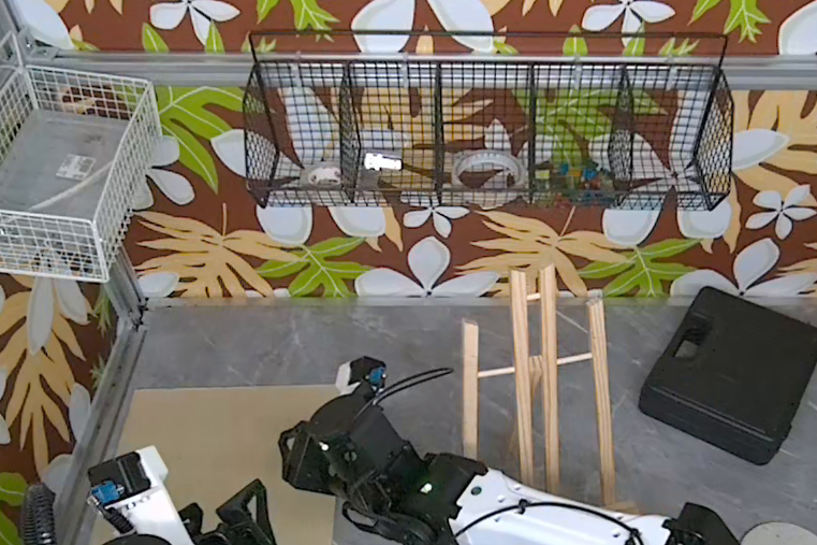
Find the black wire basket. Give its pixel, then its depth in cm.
(443, 116), 98.5 cm
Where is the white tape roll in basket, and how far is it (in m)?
(487, 167), 1.000 m
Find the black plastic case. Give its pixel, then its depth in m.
(747, 363), 1.103 m
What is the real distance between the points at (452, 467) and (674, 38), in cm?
59.9
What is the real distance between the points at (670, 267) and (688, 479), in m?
0.360
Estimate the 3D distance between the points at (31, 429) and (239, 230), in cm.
39.3
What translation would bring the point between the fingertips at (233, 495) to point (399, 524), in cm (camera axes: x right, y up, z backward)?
15.1, -2.2, 2.1
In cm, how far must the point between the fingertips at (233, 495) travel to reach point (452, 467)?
19.8
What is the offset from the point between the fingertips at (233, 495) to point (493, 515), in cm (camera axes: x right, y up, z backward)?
23.0, -0.6, 7.0
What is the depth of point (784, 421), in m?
1.043
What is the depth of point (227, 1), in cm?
89.2
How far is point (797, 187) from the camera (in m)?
1.110
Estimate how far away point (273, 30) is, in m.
0.919
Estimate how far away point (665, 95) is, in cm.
95.2
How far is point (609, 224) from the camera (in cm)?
115.7
